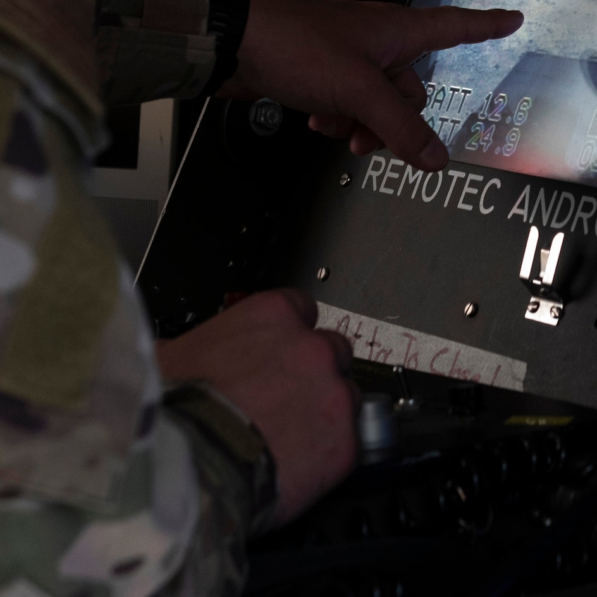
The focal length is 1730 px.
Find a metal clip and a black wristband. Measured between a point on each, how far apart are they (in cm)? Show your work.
Metal clip: at (543, 279), depth ~ 96.3 cm
Black wristband: at (226, 9), depth ~ 91.4 cm
Difference in the image plane ~ 22.6 cm
Depth difference = 96.3 - 91.4 = 4.9 cm
Straight-line distance = sqrt(difference in the image plane**2 + depth difference**2) = sqrt(22.6**2 + 4.9**2) = 23.1 cm
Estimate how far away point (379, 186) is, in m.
1.07
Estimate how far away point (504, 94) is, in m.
1.03
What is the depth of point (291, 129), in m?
1.10
